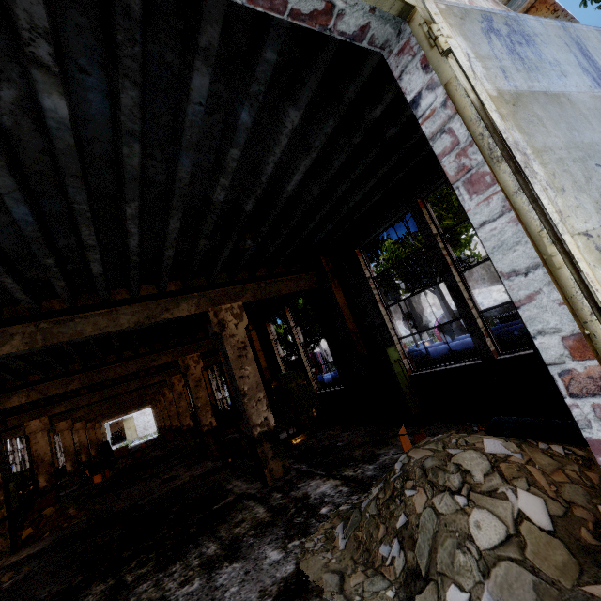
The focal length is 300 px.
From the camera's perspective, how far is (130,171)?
313 centimetres

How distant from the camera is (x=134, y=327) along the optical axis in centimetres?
621

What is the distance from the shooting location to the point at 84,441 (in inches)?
922

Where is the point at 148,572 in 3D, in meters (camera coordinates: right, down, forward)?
(-2.25, 4.03, 4.45)

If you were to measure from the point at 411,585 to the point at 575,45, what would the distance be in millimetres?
4550

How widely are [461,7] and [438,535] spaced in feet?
13.2

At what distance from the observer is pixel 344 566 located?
3057 millimetres

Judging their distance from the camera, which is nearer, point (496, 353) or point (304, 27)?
point (304, 27)

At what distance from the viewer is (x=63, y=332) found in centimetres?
551

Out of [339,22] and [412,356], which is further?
[412,356]

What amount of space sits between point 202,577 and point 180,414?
13.9 meters

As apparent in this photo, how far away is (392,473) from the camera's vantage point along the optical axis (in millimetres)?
3514

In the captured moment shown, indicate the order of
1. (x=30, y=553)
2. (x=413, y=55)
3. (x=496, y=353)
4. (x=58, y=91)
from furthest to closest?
(x=30, y=553) → (x=496, y=353) → (x=58, y=91) → (x=413, y=55)

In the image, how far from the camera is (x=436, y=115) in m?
1.94

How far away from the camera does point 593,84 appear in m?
2.22

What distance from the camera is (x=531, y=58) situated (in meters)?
2.04

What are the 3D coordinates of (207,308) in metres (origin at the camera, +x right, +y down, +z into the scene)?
(-2.15, 0.18, 6.91)

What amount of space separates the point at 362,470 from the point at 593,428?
4346 mm

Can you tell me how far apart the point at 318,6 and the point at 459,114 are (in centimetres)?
103

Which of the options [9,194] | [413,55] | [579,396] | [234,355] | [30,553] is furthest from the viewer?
[30,553]

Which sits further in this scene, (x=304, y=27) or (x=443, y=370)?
(x=443, y=370)

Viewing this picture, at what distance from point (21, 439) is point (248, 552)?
26359mm

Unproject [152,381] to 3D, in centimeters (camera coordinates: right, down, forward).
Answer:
(-809, 444, 1644)
